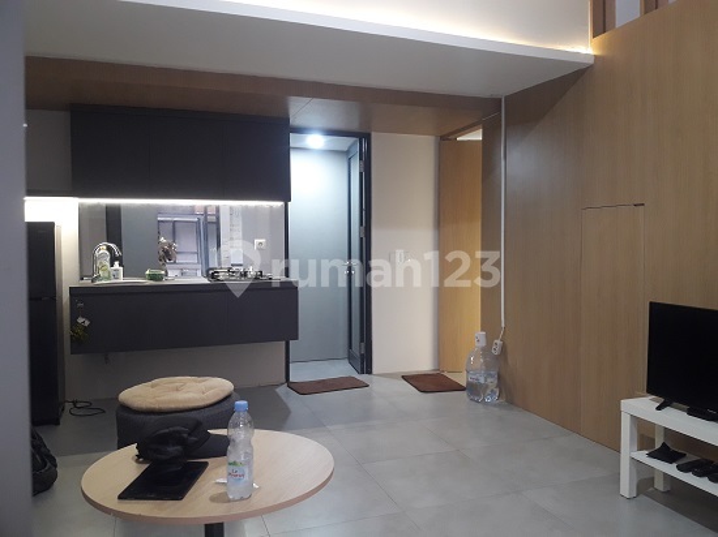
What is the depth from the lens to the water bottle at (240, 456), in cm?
137.9
